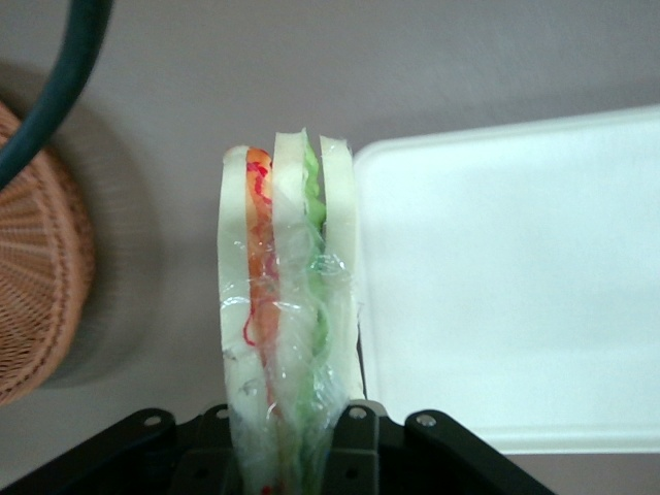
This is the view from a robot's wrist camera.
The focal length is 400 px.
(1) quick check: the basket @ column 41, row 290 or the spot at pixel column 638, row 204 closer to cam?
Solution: It looks like the spot at pixel column 638, row 204 is nearer.
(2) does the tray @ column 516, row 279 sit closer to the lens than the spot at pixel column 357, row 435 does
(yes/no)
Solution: no
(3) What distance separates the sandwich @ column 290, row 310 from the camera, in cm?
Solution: About 11.0 centimetres.
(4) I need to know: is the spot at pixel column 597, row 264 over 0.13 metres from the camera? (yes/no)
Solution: yes
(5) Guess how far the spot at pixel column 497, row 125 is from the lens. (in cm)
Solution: The spot at pixel column 497, row 125 sits about 28.5 centimetres away.
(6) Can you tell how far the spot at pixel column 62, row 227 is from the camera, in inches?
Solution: Roughly 11.1 inches.
